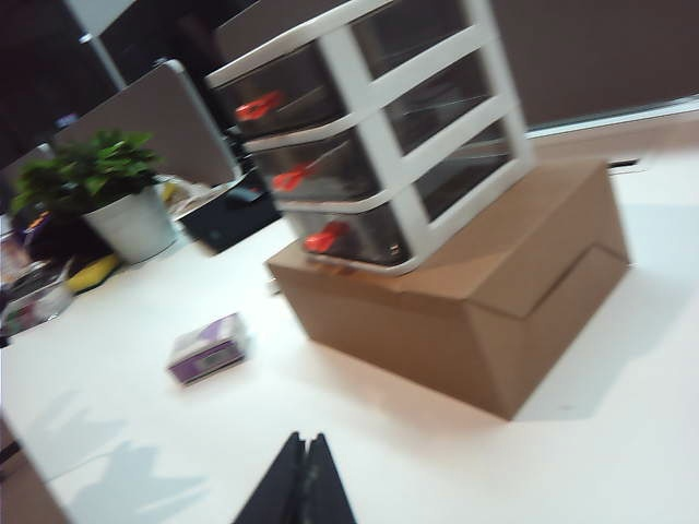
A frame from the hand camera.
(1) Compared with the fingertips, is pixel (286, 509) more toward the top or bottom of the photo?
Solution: Pixel (286, 509) is nearer the bottom of the photo than the fingertips.
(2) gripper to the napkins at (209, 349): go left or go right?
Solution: Pretty sure it's left.
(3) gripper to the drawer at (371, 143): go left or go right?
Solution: Pretty sure it's right.
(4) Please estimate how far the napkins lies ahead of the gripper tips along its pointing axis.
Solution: Still 12.1 in.
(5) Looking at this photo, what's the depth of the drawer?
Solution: 11.7 in from the camera.
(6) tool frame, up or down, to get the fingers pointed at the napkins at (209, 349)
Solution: Go down.
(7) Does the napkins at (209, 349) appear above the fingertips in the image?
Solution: Yes.
